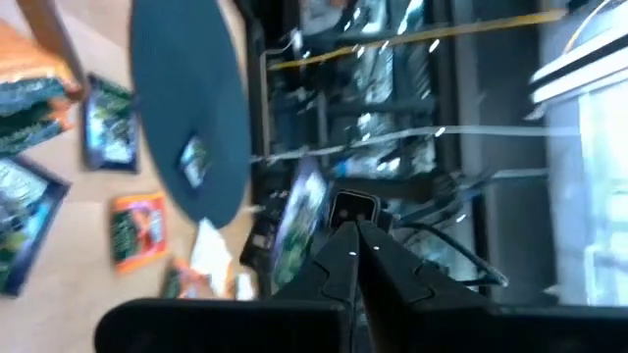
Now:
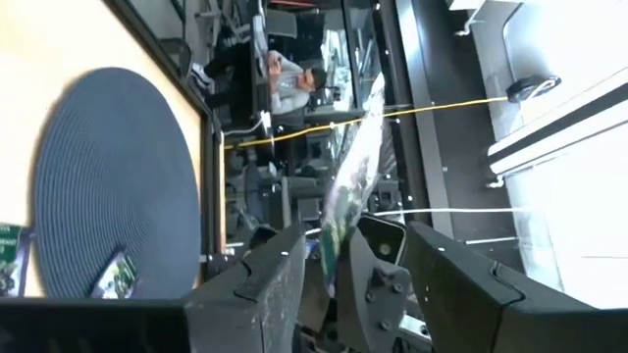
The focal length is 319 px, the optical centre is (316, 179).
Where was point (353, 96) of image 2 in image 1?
[387, 16]
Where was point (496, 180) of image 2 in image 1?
[534, 112]
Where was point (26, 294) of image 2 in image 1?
[138, 151]
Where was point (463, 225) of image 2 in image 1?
[493, 156]
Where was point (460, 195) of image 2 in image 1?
[494, 125]
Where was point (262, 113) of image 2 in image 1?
[293, 31]
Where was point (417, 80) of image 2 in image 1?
out of view
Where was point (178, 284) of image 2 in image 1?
[235, 177]
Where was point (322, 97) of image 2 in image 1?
[352, 18]
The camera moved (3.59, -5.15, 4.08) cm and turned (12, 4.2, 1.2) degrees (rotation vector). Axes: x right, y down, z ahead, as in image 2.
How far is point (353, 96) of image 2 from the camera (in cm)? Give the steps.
Same point in image 1: (387, 16)
Lens distortion: small
With the camera's turn undone = (387, 16) rotated by (-12, -4.2, -1.2) degrees = (356, 94)
Shift in x = 356 - 353 = 3 px, too small to triangulate
Depth ≈ 329.3 cm
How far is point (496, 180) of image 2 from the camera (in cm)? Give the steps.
Same point in image 1: (534, 112)
Lens distortion: small
With the camera's turn undone = (534, 112) rotated by (-12, -4.2, -1.2) degrees = (496, 177)
Shift in y = 177 - 180 = -3 px, too small to triangulate
Depth ≈ 303.1 cm
